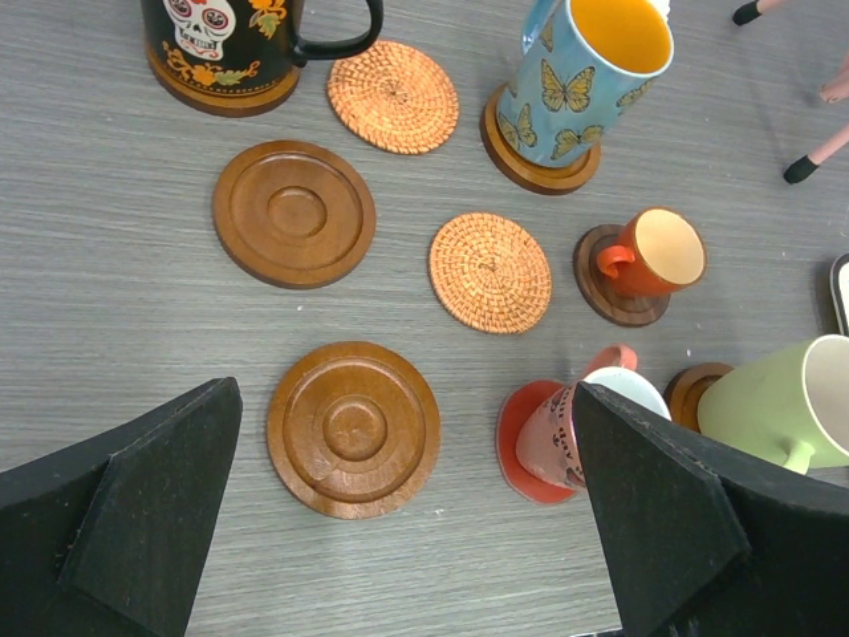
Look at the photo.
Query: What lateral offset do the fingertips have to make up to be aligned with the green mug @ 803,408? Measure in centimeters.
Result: right: 23.7
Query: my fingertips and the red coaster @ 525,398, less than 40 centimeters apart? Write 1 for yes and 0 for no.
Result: 1
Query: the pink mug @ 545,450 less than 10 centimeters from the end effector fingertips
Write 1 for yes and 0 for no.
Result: 0
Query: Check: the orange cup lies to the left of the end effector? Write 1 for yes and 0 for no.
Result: 0
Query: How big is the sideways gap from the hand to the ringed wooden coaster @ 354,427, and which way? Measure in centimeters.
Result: left: 3.4
